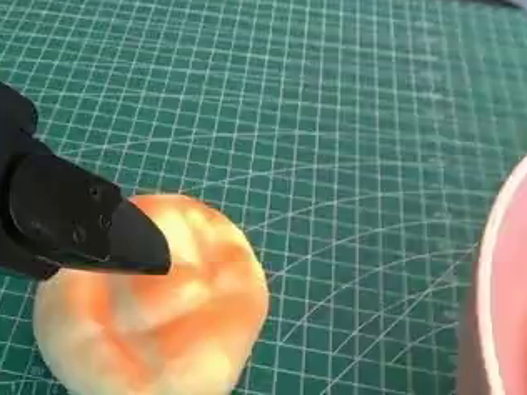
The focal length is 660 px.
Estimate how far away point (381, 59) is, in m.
0.346
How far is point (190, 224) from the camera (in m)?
0.219
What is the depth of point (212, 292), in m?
0.207
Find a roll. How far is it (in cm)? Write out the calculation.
Location: (155, 309)
Endpoints: (74, 394), (244, 237)
Apparent size = sqrt((244 - 74)**2 + (394 - 237)**2) = 231 px
Actual size ~ 7.4 cm
Depth = focal length * actual size / apparent size = 660 * 7.4 / 231 = 21.1 cm
